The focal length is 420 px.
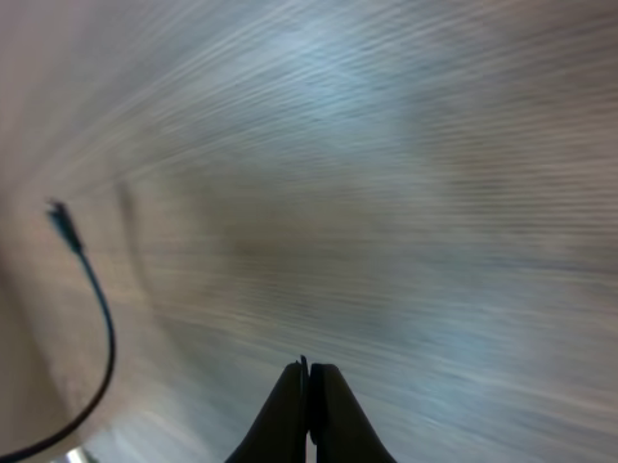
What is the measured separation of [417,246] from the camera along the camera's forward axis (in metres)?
0.146

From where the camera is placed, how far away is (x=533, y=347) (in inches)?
5.07

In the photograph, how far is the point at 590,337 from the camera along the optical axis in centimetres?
11.6

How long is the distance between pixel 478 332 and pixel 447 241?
1.31 inches

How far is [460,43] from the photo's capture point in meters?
0.114

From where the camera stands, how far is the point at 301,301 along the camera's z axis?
0.657 feet

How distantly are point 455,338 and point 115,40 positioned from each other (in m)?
0.237

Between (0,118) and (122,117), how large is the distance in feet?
0.983

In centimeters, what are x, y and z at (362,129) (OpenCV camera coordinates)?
(1.9, -3.6, 14.5)

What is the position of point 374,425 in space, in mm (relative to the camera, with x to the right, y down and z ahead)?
(31, 91, 195)

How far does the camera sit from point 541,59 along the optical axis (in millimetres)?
102

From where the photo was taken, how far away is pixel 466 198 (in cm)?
12.8

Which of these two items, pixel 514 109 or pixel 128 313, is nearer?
pixel 514 109

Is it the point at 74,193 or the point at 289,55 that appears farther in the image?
the point at 74,193

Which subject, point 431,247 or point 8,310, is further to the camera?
point 8,310

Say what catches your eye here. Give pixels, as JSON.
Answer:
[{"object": "thin cable", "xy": [110, 327]}]

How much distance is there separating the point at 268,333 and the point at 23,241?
51.9 centimetres

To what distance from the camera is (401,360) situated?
16.9 centimetres
